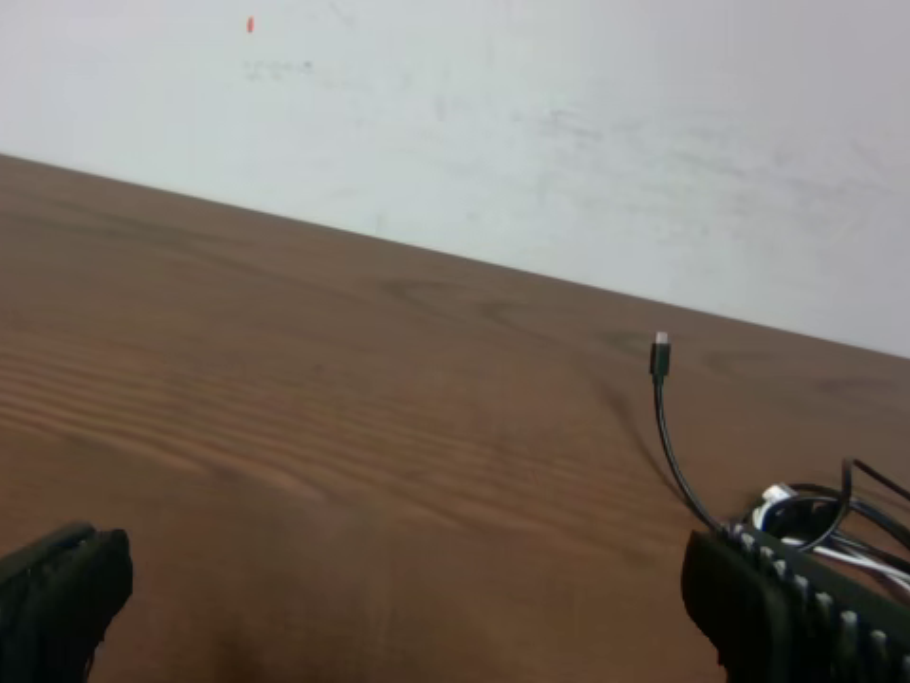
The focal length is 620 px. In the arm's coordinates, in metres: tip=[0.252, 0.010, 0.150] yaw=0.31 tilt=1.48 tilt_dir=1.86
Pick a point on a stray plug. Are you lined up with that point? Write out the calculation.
Stray plug: pixel (662, 342)
Going straight down, the gripper lands: below the picture
Offset right in the picture ≈ 0.181 m
Offset up in the picture ≈ 0.267 m
Picture right, in the arm's axes = (cos(yaw), sin(yaw)) = (cos(0.31), sin(0.31)) = (0.952, 0.305)
Picture up, in the arm's axes = (-sin(yaw), cos(yaw)) = (-0.305, 0.952)
Move = offset right × picture right + offset up × picture up = 0.181 × (0.952, 0.305) + 0.267 × (-0.305, 0.952) = (0.091, 0.309) m
Goal = tip + move = (0.252, 0.010) + (0.091, 0.309) = (0.343, 0.319) m
Length of the move = √(0.091² + 0.309²) = 0.322 m
Lined up (within 0.02 m)? 0.322 ≥ 0.02, so no
